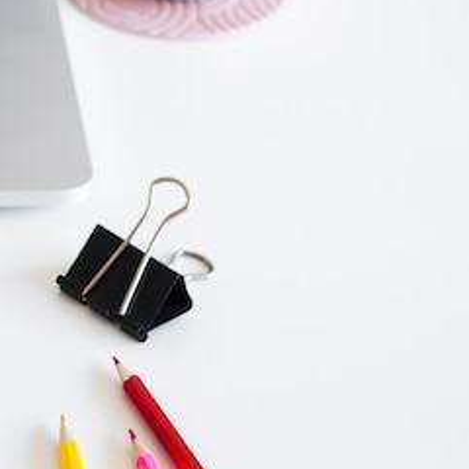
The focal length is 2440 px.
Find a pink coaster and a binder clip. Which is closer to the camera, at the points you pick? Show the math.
Pink coaster: at (167, 12), depth ~ 104.4 cm
Binder clip: at (133, 274), depth ~ 90.3 cm
Depths: 90.3 < 104.4
Closer: binder clip
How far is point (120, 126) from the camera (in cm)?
98.3
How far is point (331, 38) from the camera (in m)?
1.042
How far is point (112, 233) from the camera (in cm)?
91.9
